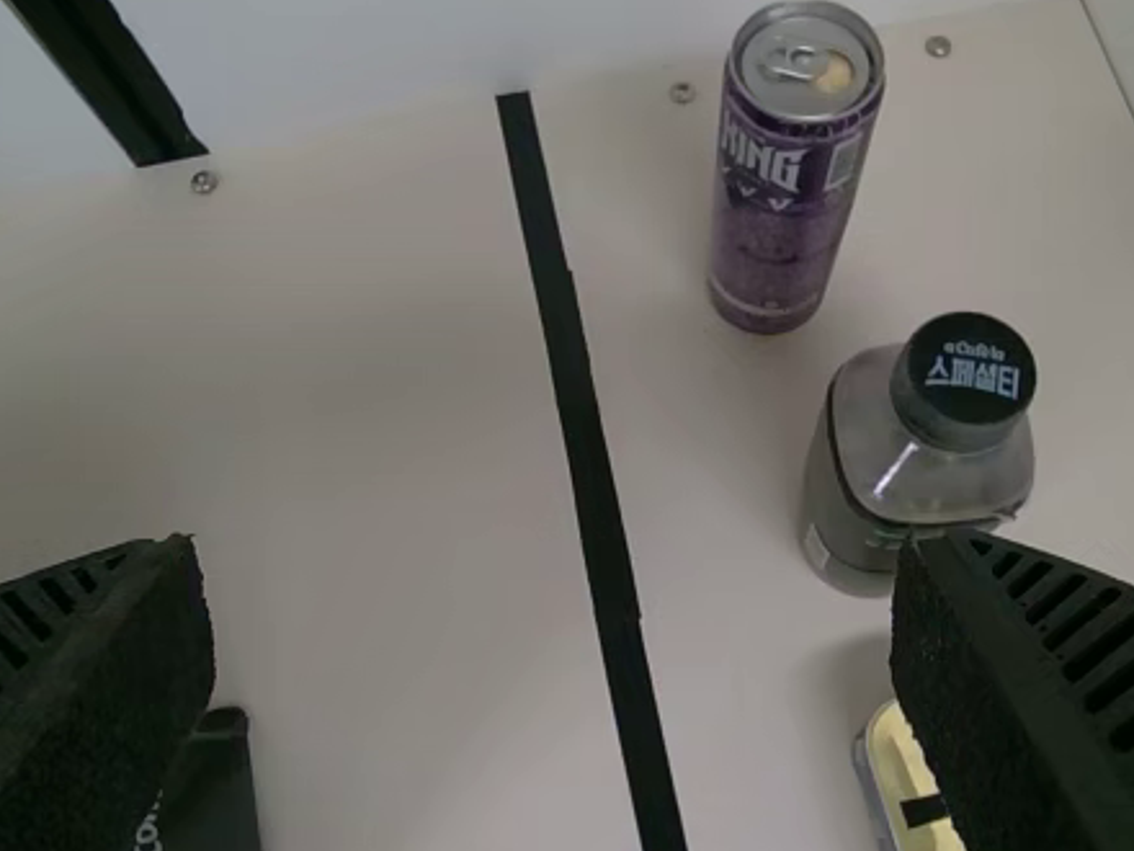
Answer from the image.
**To put the tin at (807,60) dead centre, is aiming the camera a bit more to the left the correct fix?**
no

**If one arm comes in from the left edge of the photo and another from the right, which arm is farther from the tin at (807,60), right or left?**
left

